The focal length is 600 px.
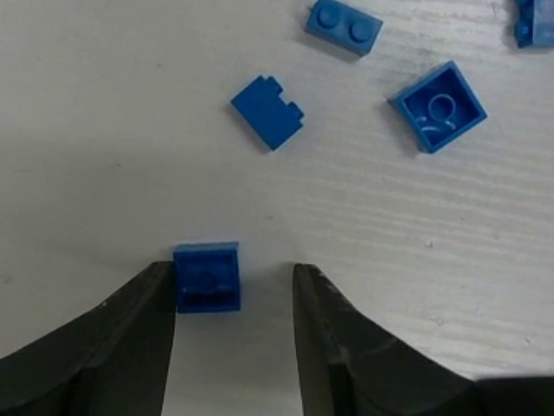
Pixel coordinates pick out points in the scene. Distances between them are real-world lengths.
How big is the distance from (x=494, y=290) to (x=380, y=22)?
0.241ft

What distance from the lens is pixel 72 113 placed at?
14.6 centimetres

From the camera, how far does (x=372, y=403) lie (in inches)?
2.54

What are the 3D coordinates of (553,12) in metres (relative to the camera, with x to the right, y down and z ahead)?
(0.063, -0.044, 0.136)

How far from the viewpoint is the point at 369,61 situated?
0.473ft

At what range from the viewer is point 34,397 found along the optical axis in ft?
0.219

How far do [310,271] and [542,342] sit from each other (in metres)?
0.067

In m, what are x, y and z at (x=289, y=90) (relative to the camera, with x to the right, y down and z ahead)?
(0.003, -0.029, 0.145)

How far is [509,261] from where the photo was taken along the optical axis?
0.499ft

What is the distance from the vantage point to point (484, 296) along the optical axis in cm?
15.3

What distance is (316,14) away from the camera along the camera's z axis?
0.134 m

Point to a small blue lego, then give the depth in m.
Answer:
(207, 275), 0.146 m

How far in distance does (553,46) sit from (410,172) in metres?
0.043

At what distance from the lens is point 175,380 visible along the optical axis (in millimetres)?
157
